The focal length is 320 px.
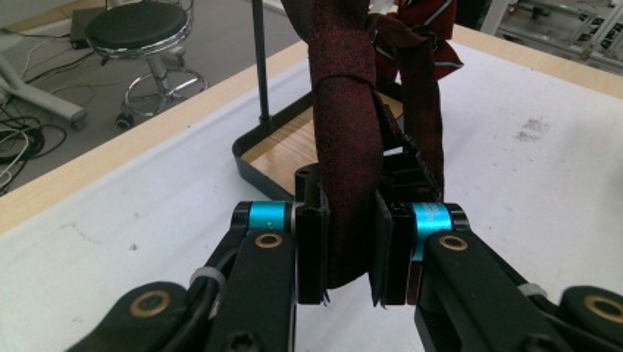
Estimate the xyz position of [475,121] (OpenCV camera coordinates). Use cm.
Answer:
(19.1, -6.5, 37.1)

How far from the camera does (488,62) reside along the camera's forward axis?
459 millimetres

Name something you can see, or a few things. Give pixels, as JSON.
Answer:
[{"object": "dark red tie", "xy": [346, 147]}, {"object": "black rack tray", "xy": [250, 157]}]

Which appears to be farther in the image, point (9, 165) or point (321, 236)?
point (9, 165)

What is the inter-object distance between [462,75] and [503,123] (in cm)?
10.2

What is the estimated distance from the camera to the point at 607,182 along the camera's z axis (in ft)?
1.027

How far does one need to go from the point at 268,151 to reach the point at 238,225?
23.8 cm

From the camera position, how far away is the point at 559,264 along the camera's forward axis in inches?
9.99

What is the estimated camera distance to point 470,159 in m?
0.330

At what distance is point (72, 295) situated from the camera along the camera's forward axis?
0.760ft

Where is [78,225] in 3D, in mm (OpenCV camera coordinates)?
(-199, 42, 270)

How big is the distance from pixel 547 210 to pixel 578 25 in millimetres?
2372

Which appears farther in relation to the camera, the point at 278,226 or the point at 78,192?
the point at 78,192

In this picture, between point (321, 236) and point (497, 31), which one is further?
point (497, 31)

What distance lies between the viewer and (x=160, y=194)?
0.960 ft

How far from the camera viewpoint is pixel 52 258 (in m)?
0.250

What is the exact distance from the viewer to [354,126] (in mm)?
77

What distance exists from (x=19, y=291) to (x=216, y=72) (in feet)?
4.973
